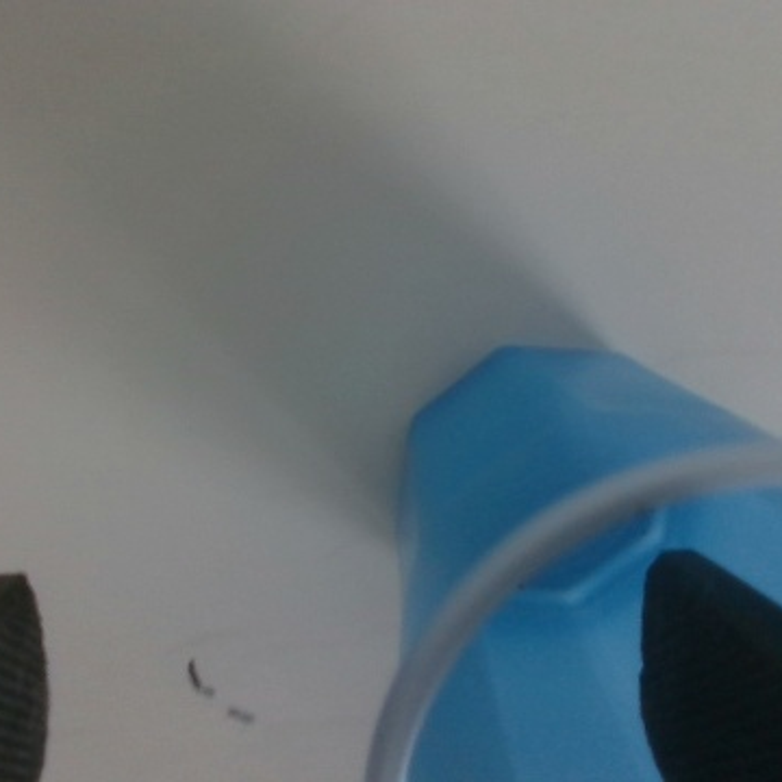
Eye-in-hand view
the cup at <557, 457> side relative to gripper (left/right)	Right.
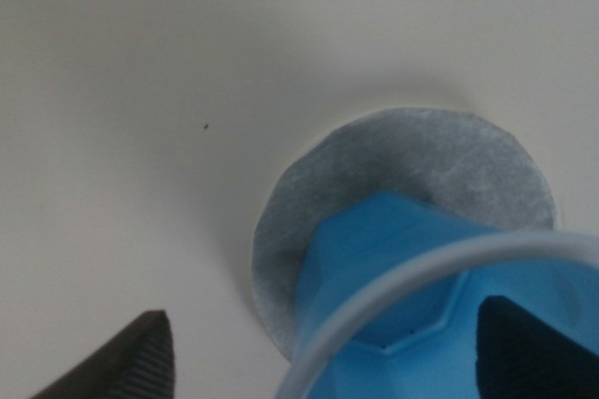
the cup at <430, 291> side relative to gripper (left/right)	Right.
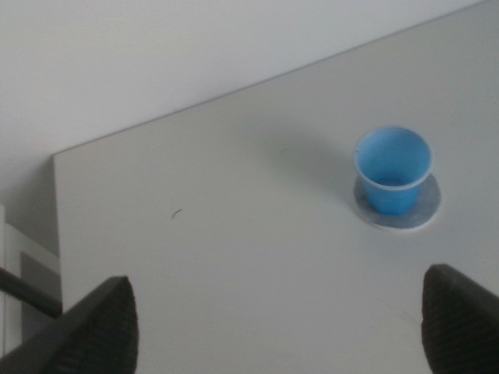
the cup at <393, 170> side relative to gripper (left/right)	Right.
